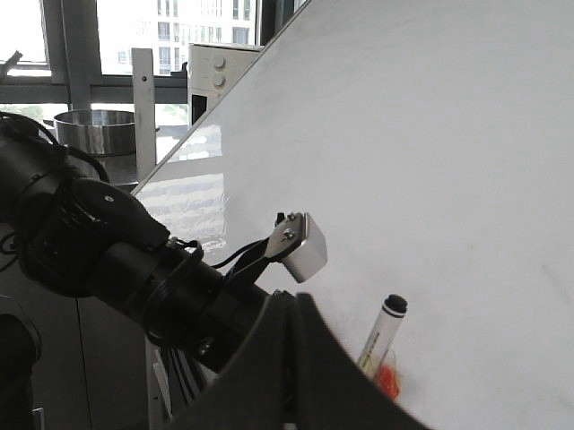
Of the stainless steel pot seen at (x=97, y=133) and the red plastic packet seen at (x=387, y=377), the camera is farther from the stainless steel pot.
